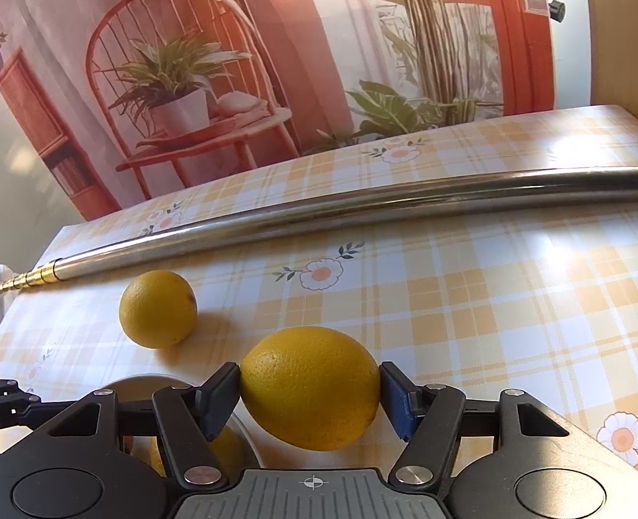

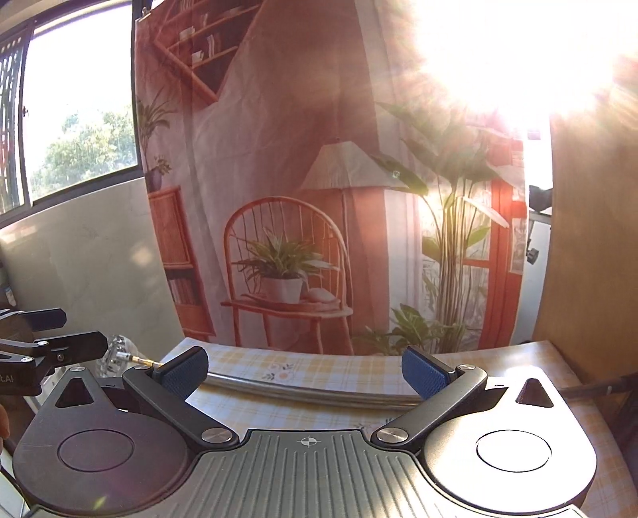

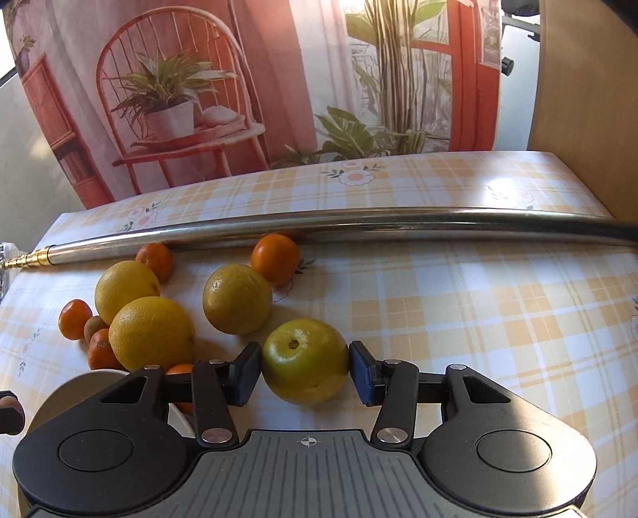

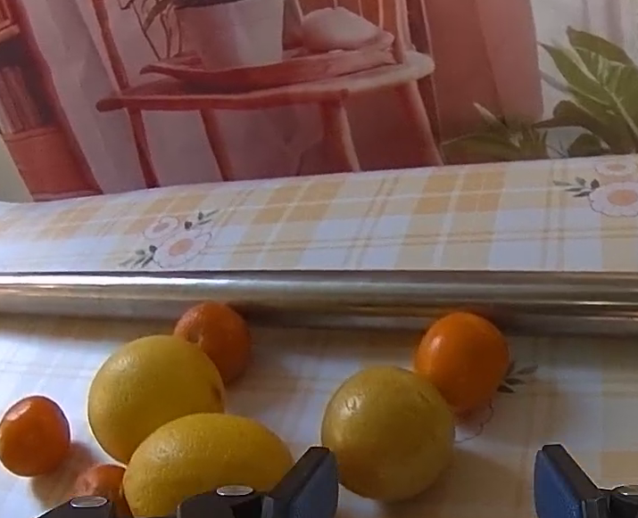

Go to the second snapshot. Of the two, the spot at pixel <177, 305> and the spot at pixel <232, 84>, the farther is the spot at pixel <177, 305>.
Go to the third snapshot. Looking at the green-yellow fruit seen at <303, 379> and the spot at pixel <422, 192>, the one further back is the spot at pixel <422, 192>.
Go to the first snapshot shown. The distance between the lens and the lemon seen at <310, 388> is 0.112 m.
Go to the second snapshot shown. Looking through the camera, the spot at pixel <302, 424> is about 0.451 m away.
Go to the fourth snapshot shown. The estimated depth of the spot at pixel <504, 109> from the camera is 0.669 m.
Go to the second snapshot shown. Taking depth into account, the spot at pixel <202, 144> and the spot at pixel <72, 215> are 0.794 m apart.
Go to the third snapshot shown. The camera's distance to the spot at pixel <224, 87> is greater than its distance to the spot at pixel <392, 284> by 0.305 m.
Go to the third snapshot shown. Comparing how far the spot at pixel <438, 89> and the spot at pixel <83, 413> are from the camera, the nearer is the spot at pixel <83, 413>.
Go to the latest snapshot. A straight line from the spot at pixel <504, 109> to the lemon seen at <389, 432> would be 0.532 m long.
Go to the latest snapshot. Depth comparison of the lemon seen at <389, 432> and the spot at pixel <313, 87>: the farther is the spot at pixel <313, 87>.
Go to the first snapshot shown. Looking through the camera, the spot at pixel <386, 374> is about 0.118 m away.
